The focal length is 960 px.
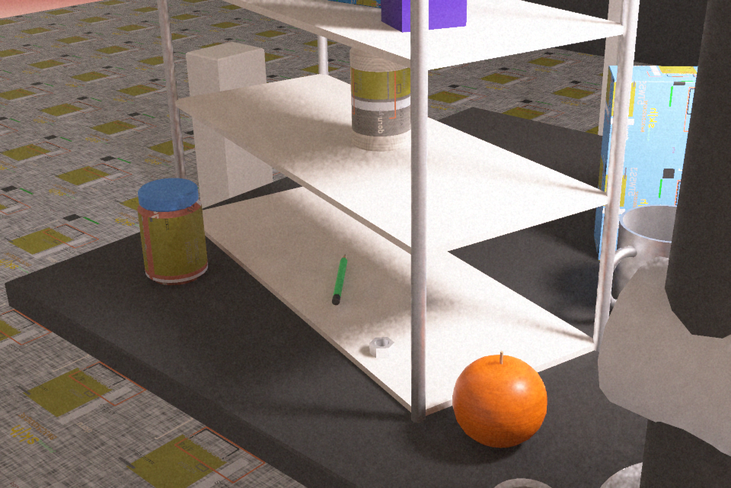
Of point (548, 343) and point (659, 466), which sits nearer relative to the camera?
point (659, 466)

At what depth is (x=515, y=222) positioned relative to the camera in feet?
2.456

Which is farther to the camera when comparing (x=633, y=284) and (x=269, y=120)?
(x=269, y=120)

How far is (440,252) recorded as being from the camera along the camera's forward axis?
0.714m

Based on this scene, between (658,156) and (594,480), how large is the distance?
0.397 metres

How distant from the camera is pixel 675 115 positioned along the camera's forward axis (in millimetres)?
942

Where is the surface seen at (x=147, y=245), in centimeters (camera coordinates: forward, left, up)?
(97.1, 22.2, -0.1)

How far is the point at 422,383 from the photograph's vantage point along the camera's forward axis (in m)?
0.744

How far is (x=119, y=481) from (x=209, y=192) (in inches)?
39.18

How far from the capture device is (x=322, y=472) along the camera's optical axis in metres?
0.712

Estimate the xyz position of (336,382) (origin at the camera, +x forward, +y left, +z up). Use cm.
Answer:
(81.5, 2.4, -11.8)

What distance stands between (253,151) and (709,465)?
532 mm

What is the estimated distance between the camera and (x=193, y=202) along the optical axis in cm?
96.5

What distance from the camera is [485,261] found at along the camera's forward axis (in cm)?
102.4

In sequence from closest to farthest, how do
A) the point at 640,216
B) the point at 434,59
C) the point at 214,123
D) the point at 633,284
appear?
the point at 633,284
the point at 434,59
the point at 640,216
the point at 214,123

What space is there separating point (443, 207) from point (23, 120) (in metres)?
3.132

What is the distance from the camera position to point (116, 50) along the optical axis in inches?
180.51
